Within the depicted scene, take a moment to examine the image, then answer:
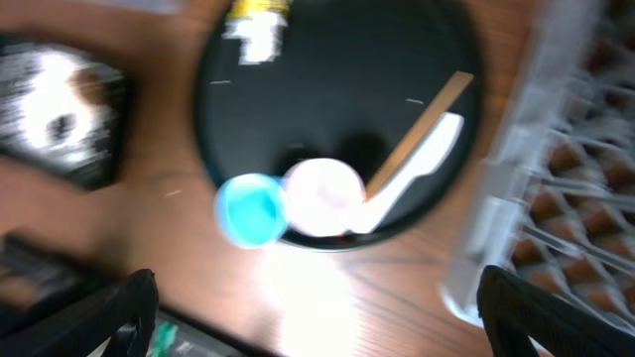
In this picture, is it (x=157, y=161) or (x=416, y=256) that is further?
(x=157, y=161)

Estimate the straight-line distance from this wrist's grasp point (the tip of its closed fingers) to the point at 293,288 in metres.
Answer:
0.346

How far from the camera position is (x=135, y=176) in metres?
0.472

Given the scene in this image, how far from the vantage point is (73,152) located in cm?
49.1

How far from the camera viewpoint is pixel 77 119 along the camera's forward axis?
19.13 inches

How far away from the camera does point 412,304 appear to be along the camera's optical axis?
1.269 feet

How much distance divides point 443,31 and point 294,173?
234 millimetres

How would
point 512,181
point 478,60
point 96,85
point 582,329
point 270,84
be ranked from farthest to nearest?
point 96,85 > point 270,84 > point 478,60 > point 512,181 > point 582,329

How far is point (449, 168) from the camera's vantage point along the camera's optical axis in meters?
0.362

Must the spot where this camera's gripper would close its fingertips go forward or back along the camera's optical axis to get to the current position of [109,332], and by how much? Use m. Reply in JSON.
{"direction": "back", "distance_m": 0.020}

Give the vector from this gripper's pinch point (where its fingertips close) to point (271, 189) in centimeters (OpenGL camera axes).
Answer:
(-4.6, 2.1, -25.2)

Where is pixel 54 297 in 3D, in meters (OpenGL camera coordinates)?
(-0.378, -0.176, -0.462)

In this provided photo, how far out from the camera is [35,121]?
0.506m

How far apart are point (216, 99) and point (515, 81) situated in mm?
360

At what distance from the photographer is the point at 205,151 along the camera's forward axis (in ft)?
1.418

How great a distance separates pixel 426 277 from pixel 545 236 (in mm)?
134

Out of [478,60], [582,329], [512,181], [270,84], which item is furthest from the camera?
[270,84]

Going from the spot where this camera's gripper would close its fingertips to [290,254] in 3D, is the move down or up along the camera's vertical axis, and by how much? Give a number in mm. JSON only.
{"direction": "down", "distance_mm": 66}

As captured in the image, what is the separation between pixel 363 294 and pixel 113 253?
1.246 ft

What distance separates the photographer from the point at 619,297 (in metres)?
0.325

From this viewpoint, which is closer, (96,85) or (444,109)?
(444,109)

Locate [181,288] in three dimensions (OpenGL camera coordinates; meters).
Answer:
(-0.193, -0.161, -0.462)

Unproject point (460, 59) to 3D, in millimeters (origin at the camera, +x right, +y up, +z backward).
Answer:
(163, 131, -357)

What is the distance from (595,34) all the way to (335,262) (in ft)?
1.214

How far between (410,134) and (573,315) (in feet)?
1.059

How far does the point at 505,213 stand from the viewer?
280 mm

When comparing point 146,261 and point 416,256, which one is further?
point 146,261
